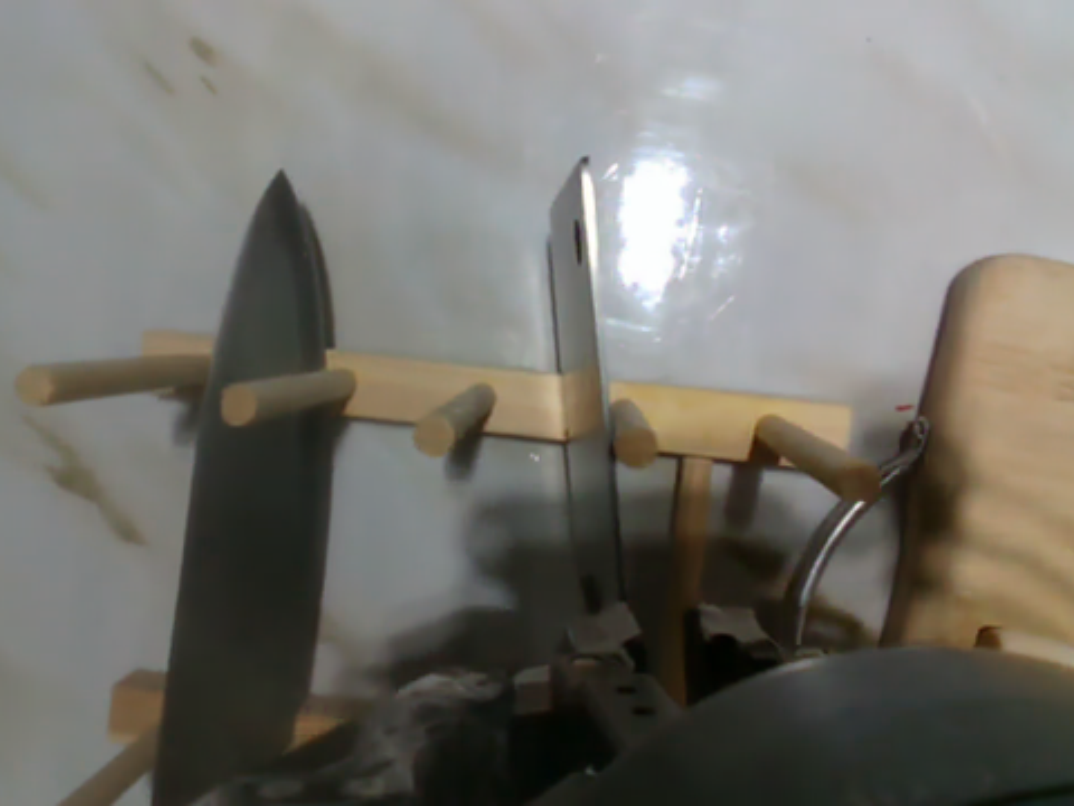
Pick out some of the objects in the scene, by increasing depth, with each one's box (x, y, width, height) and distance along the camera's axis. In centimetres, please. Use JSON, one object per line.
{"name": "large kitchen knife", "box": [152, 172, 184, 634], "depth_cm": 29.1}
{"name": "wooden peg rack", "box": [16, 329, 861, 170], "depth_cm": 30.1}

